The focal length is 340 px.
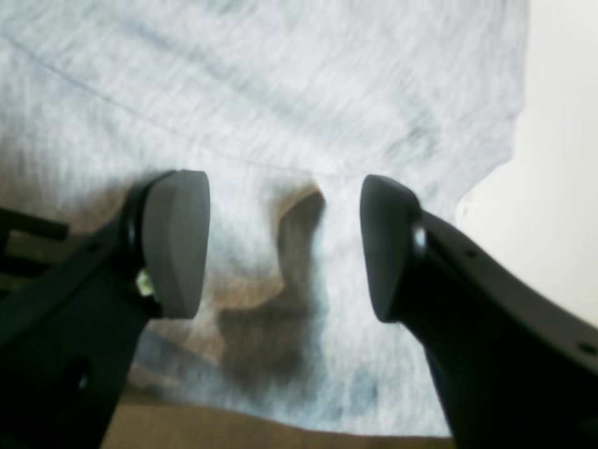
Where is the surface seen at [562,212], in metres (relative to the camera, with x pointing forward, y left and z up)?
(0.222, -0.165, 0.007)

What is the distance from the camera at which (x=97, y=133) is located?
104 mm

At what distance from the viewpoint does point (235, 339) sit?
0.461 ft

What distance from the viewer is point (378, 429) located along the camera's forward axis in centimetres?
17.8

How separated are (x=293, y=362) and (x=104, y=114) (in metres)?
0.12

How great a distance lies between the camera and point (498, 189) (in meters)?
0.19

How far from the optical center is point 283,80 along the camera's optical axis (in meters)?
0.13

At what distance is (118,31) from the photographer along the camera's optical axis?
0.10m

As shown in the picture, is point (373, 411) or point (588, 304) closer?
point (373, 411)

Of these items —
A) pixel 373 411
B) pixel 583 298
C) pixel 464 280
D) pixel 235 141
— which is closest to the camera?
pixel 464 280

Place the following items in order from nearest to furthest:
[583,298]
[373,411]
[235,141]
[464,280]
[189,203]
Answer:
1. [464,280]
2. [189,203]
3. [235,141]
4. [373,411]
5. [583,298]

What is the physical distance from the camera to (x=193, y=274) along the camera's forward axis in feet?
0.31

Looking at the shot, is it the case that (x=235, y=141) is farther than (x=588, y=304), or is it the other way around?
(x=588, y=304)

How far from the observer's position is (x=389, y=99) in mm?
147

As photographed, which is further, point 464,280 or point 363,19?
point 363,19

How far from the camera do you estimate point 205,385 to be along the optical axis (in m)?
0.14

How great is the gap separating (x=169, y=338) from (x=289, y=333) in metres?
0.05

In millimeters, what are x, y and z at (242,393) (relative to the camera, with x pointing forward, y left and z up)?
(147, 25, -73)

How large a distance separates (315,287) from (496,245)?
11.7 cm

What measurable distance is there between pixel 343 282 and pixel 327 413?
0.219ft

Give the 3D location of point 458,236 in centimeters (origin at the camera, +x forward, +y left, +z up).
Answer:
(8.2, -3.7, -0.3)

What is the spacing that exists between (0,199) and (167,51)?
0.222 ft

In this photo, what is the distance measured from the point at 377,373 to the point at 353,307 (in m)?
0.04
